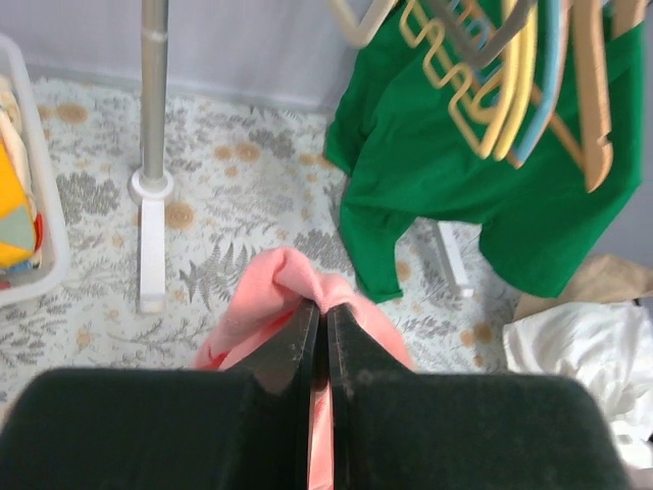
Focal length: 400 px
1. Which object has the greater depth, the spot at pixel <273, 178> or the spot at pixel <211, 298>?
spot at pixel <273, 178>
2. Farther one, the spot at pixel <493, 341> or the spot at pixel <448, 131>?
spot at pixel <493, 341>
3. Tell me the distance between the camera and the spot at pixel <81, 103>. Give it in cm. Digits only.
58.9
